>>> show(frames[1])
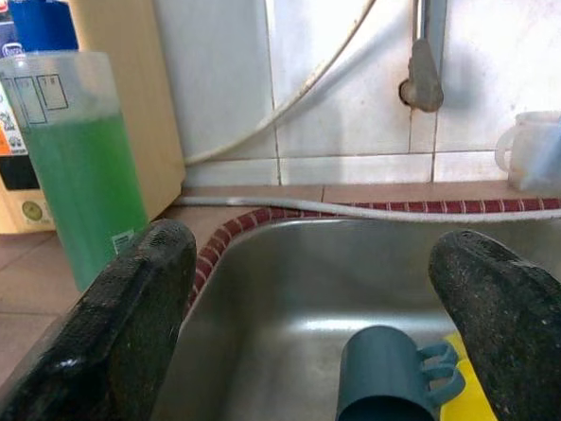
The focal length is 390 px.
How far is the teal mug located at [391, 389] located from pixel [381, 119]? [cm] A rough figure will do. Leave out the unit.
29
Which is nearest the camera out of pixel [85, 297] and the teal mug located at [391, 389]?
pixel [85, 297]
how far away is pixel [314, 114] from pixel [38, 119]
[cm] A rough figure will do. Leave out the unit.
30
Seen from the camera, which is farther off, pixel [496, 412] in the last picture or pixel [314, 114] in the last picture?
pixel [314, 114] in the last picture
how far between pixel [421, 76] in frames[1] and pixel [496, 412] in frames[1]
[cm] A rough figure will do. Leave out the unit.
34
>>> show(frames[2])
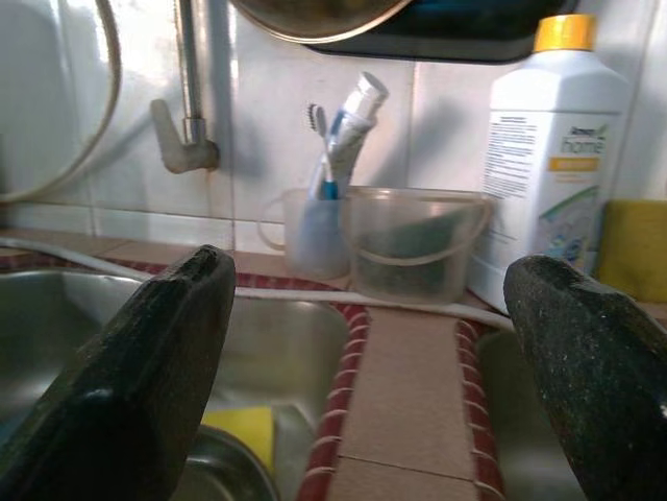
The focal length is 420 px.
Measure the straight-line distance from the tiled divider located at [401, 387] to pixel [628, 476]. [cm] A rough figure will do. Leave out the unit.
20
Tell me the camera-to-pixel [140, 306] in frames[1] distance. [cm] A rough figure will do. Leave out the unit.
7
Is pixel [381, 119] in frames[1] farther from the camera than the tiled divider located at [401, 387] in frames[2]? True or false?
true
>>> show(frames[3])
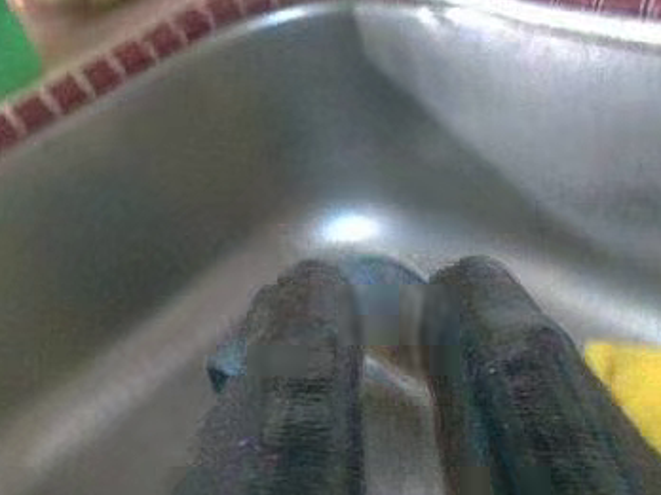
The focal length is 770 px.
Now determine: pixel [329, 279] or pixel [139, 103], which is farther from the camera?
pixel [139, 103]
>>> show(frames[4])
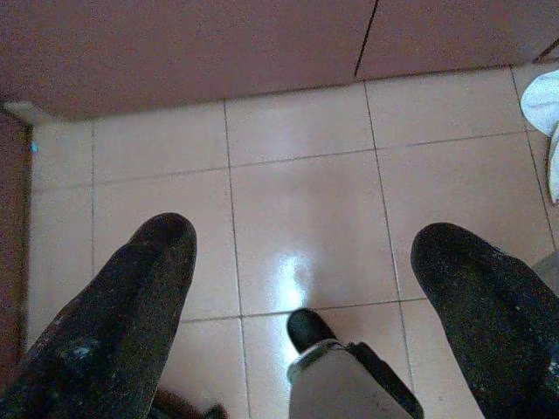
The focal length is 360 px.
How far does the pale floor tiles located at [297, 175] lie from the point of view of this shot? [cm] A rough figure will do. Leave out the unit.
69
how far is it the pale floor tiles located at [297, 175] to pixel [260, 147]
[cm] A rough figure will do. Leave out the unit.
9
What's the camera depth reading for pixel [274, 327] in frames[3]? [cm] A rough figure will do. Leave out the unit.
8
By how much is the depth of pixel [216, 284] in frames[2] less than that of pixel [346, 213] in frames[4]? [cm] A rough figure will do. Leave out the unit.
58
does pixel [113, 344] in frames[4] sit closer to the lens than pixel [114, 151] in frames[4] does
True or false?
true
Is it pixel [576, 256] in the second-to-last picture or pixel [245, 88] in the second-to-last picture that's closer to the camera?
pixel [576, 256] in the second-to-last picture
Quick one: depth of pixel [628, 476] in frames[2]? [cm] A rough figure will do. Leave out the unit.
6
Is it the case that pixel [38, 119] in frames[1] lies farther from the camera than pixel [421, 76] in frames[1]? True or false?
false
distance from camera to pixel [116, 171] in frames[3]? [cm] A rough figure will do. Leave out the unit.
39
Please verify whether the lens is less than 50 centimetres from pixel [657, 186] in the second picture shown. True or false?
true
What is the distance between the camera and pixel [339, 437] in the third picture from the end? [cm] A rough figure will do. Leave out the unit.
22
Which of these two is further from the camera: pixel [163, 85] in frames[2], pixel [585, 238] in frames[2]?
pixel [163, 85] in frames[2]
